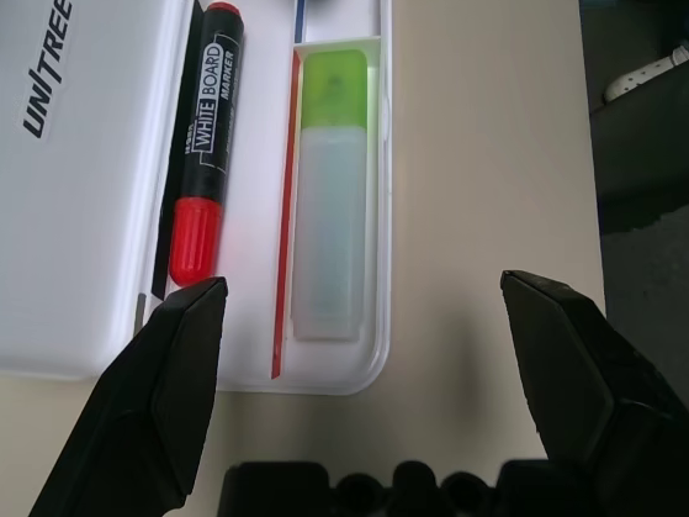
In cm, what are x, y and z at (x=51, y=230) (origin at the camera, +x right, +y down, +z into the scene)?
(-9.2, -0.9, 14.9)

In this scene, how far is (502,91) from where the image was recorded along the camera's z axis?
19.5 cm

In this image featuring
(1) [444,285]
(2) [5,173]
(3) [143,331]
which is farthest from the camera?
(1) [444,285]

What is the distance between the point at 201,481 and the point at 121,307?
0.066 meters

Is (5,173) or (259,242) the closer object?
(5,173)

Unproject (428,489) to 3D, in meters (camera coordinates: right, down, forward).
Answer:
(0.011, 0.030, 0.063)

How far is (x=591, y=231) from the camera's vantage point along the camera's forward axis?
172mm

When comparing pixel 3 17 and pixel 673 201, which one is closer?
pixel 3 17

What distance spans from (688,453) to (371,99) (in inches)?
6.22

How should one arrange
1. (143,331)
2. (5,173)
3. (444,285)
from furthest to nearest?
(444,285), (5,173), (143,331)

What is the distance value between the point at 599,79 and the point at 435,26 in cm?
96.3

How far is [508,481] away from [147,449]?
0.056 metres

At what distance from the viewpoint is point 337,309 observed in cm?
17.1

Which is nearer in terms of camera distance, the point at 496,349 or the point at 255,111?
the point at 496,349

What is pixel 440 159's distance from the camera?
0.189 meters

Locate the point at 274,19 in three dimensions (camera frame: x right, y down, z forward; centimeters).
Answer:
(-3.1, -10.5, 21.5)

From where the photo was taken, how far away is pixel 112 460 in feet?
0.234

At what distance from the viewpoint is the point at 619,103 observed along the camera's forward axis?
1.205ft

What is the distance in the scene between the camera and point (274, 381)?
0.167 m

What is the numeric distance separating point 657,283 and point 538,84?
0.830 m

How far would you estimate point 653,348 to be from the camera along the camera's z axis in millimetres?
839

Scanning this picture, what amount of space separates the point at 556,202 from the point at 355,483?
14.4cm

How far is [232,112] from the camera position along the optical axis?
197 millimetres
